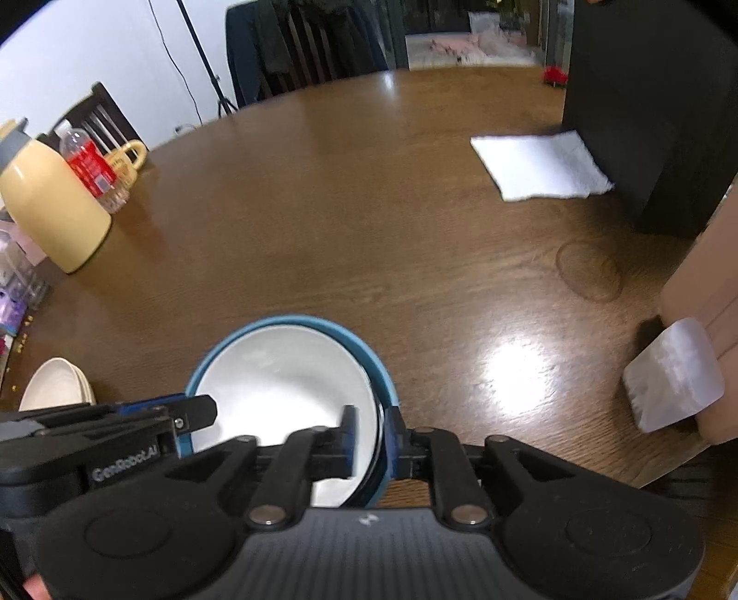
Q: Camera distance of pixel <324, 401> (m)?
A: 0.169
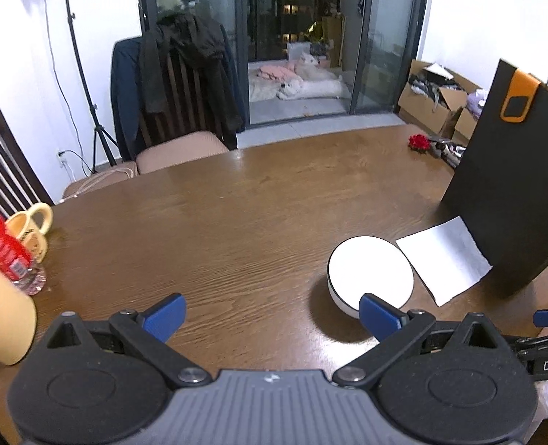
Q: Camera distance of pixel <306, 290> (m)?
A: 0.360
